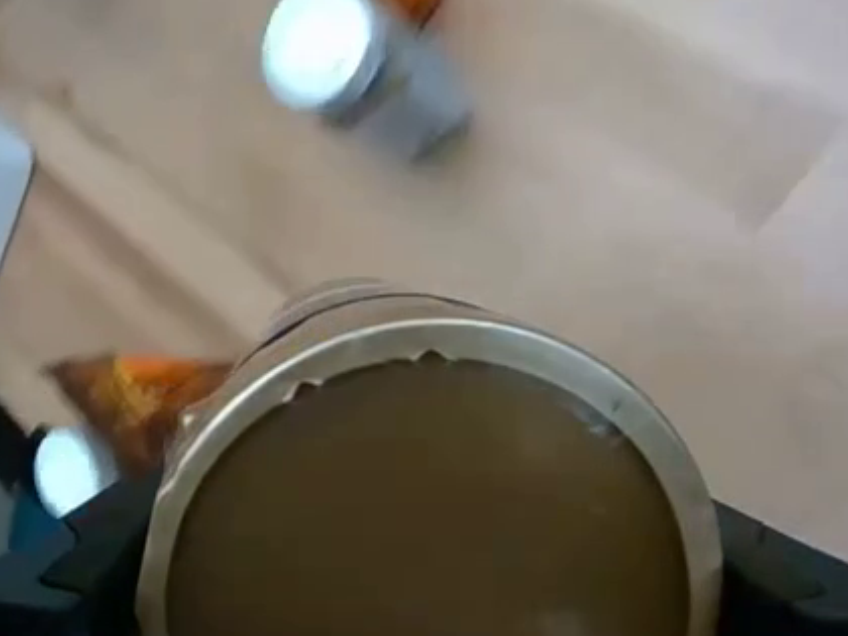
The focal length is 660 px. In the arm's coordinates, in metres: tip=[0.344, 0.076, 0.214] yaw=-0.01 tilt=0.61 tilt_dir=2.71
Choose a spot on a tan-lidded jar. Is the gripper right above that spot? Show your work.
Tan-lidded jar: pixel (422, 542)
Going straight down, the gripper lands at: (621, 343)
Error right in the picture ≈ 0.019 m (measured in the arm's xy plane; from this camera angle, the point appears left of the landing spot)
Error up in the picture ≈ 0.002 m
Picture right, in the arm's axes = (cos(yaw), sin(yaw)) = (cos(-0.01), sin(-0.01)) = (1.000, -0.010)
Picture up, in the arm's axes = (-sin(yaw), cos(yaw)) = (0.010, 1.000)
Move = error right * picture right + error up * picture up = 0.019 * (1.000, -0.010) + 0.002 * (0.010, 1.000) = (0.019, 0.002) m
Target = tip + move = (0.344, 0.076) + (0.019, 0.002) = (0.363, 0.078) m
Distance to move = sqrt(0.019^2 + 0.002^2) = 0.019 m
Lined up (within 0.02 m)? 0.019 < 0.02, so yes
